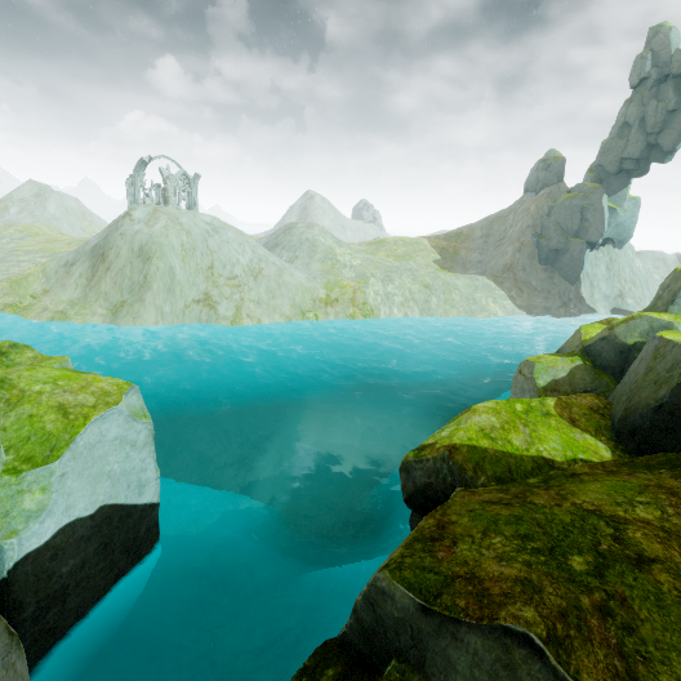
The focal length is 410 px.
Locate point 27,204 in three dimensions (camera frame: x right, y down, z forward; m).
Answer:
(-52.10, -22.69, 69.00)

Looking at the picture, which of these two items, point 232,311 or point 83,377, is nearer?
point 83,377

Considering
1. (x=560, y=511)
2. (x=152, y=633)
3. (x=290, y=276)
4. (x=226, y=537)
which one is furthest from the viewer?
(x=290, y=276)

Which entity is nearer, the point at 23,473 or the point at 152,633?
the point at 23,473

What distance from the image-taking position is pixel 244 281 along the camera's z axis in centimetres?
3529

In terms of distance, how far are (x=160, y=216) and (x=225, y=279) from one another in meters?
7.16

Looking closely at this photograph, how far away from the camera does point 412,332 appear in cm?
3949

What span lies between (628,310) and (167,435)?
172 ft

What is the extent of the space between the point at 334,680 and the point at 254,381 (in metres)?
24.4

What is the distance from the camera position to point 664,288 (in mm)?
15946

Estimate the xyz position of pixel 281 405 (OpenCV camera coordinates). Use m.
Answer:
(-4.26, 4.72, 30.00)

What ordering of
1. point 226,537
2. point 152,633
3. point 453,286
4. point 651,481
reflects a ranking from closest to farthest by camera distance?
1. point 651,481
2. point 152,633
3. point 226,537
4. point 453,286

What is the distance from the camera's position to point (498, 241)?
54.8 metres

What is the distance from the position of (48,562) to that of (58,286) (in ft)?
107

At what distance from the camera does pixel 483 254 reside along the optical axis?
5475 centimetres

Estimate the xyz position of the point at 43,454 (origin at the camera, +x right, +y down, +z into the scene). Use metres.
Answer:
(-5.62, 2.15, 7.84)

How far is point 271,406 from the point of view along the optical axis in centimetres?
2980

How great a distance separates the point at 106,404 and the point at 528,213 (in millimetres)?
54557

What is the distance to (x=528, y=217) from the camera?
51519 millimetres

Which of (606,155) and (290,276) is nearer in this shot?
(290,276)

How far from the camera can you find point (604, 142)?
4788 centimetres

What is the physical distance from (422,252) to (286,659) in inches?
1957

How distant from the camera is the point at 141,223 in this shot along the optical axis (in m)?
33.1
